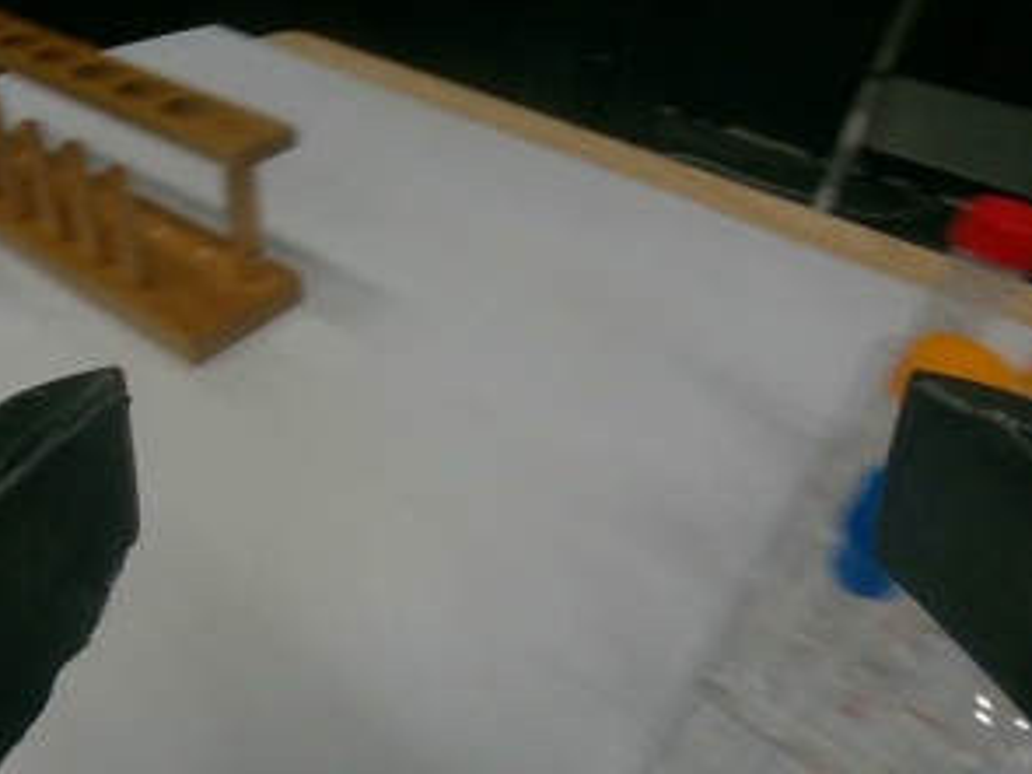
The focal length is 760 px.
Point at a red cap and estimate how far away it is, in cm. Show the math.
Position in the image: (1005, 229)
Edges: (996, 260), (1020, 206)
Span in pixels = √((1020 − 996)² + (260 − 206)²) = 59 px
True span ≈ 1.5 cm
Depth = focal length × true span ÷ span in pixels = 760 × 1.5 ÷ 59 = 19.3 cm
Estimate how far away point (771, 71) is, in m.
2.04
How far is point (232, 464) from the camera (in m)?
0.28
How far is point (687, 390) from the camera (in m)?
0.33
